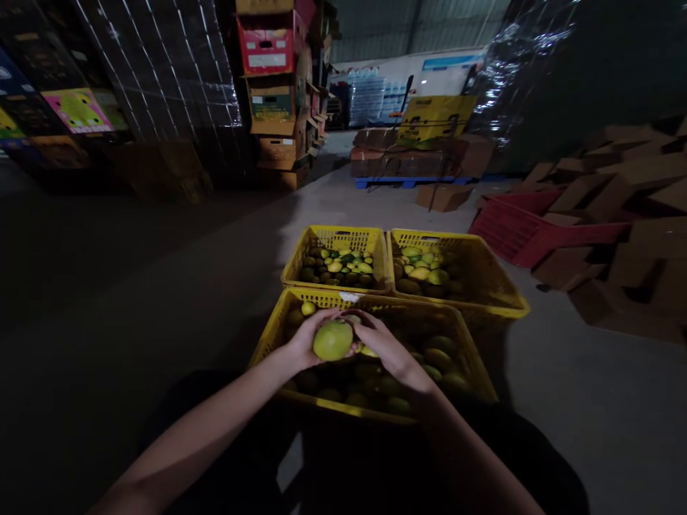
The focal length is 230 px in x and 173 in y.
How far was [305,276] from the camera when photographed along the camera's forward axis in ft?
3.323

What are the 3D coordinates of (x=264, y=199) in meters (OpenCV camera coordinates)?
(-0.697, -0.674, 1.871)

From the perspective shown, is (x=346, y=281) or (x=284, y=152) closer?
(x=346, y=281)

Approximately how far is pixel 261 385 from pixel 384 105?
9592 millimetres

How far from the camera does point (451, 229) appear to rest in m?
1.778

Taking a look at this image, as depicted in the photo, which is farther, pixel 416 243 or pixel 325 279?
pixel 416 243

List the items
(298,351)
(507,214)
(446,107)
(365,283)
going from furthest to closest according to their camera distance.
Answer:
(446,107)
(507,214)
(365,283)
(298,351)

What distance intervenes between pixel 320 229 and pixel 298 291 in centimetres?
52.3

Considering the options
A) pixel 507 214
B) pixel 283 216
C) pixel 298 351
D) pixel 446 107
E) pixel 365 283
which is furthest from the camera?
pixel 446 107

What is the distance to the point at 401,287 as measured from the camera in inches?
40.23

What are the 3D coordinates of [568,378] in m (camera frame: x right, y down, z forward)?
(0.738, 0.545, 0.979)

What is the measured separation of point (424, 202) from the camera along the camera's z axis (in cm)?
203.2

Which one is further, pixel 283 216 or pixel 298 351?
pixel 283 216

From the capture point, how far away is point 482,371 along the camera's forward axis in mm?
579

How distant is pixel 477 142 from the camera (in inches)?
81.71

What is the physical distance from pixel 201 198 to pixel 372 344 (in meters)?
2.062

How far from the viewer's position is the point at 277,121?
164.2 cm

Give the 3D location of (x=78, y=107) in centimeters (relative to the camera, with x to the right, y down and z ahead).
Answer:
(-203.0, -155.2, 131.1)

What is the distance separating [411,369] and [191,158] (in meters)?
2.413

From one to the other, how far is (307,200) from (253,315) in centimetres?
140.1

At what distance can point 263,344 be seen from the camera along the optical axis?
1.788 feet

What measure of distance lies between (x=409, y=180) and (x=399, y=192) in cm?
19.5

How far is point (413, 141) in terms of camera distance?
2.323 meters
